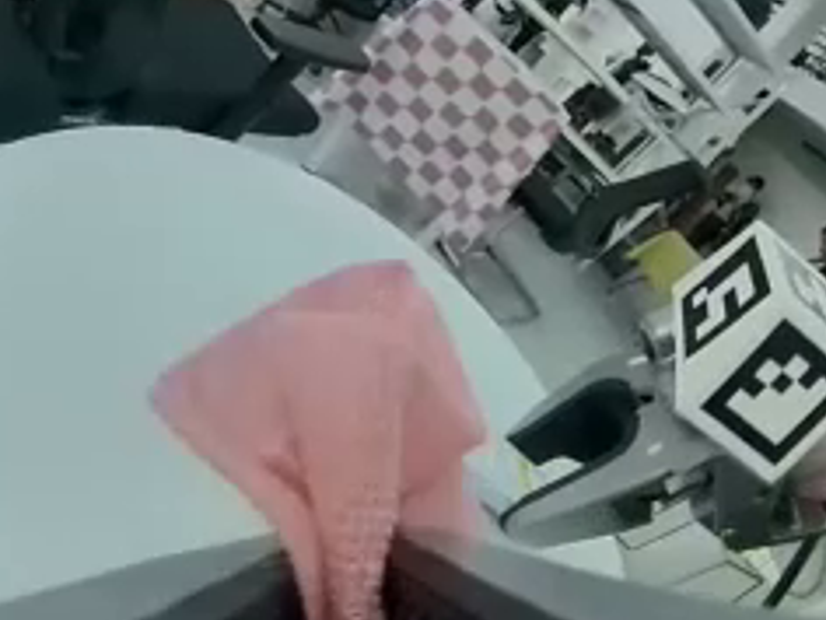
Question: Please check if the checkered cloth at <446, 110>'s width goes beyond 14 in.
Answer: Yes.

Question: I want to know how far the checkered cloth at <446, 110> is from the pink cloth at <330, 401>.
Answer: 70.4 in.

